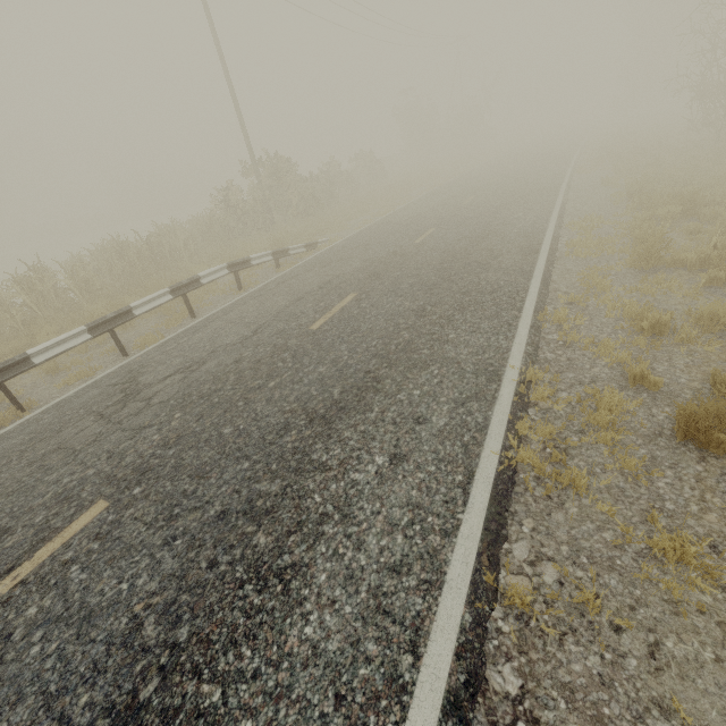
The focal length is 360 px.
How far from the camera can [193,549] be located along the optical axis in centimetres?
324

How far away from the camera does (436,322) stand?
6348mm

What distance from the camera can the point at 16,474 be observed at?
4652 millimetres

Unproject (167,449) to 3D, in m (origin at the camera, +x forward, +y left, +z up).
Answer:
(4.50, 2.42, -1.07)

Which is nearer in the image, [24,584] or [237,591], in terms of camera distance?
[237,591]

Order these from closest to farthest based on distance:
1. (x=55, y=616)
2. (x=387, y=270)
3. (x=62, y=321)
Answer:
(x=55, y=616)
(x=387, y=270)
(x=62, y=321)

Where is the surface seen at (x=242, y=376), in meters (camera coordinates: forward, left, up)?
(5.79, 1.93, -0.21)

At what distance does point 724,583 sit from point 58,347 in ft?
31.0

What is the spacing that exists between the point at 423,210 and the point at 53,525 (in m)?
15.8

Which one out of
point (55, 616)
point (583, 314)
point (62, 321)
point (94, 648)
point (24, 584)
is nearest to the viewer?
point (94, 648)

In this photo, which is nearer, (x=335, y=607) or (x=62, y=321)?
(x=335, y=607)

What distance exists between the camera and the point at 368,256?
10.7 meters

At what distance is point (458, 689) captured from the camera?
2252mm

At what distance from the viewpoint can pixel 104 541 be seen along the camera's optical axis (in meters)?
3.46

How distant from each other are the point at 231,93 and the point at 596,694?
2184 cm

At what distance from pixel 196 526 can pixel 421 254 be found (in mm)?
8550

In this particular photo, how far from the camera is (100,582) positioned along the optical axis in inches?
122

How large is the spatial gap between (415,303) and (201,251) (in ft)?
40.9

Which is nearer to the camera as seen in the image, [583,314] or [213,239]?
[583,314]

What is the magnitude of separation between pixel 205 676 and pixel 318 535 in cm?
116

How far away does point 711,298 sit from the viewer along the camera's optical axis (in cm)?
591

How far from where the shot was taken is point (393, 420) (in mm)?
4340
